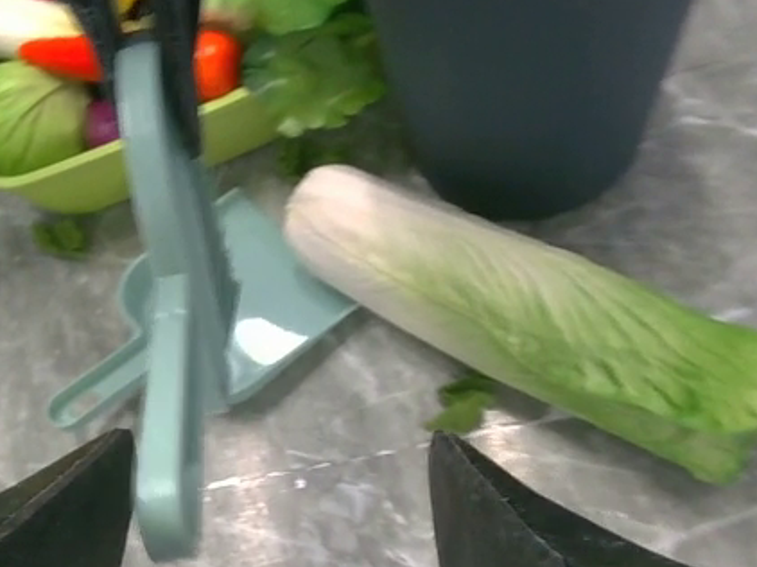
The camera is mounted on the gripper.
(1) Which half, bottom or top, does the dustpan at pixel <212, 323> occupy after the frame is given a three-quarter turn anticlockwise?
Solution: Top.
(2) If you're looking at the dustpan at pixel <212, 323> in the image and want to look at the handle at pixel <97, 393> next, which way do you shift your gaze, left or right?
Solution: Left.
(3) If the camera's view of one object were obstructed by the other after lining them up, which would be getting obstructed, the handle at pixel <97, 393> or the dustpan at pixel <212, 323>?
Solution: The handle.
